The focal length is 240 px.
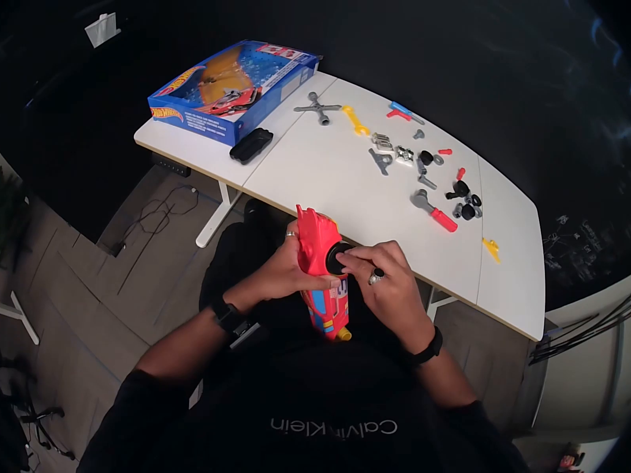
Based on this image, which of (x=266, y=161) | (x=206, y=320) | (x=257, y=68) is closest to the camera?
(x=206, y=320)

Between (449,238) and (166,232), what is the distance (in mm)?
1271

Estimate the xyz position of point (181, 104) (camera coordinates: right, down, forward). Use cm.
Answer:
(-32.0, -32.5, 45.8)

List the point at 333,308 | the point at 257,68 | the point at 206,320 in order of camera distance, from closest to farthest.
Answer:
the point at 206,320 < the point at 333,308 < the point at 257,68

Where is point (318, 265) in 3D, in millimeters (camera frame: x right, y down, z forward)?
(4, 41, 341)

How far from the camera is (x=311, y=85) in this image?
68.5 cm

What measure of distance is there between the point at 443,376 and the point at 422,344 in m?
0.08

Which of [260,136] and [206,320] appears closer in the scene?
[206,320]

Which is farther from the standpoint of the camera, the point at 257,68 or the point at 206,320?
the point at 257,68

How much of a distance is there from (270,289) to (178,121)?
0.51 m

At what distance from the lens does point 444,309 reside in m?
1.19

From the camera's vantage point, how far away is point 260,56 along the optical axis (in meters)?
0.73

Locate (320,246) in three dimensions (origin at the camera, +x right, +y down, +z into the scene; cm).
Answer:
(0.7, 1.4, 33.5)

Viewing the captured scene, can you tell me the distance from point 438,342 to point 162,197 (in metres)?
1.44

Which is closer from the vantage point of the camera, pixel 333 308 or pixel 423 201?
pixel 333 308

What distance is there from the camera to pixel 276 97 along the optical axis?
1.894 ft

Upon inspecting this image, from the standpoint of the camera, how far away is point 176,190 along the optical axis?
4.100 ft

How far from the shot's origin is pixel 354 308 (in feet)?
1.29

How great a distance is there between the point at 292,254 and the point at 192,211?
106.2 centimetres

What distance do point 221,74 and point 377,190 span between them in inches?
23.98

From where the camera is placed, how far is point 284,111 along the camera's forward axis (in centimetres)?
60.1

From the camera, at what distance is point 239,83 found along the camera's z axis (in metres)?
0.62

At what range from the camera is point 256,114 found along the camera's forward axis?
1.721 ft
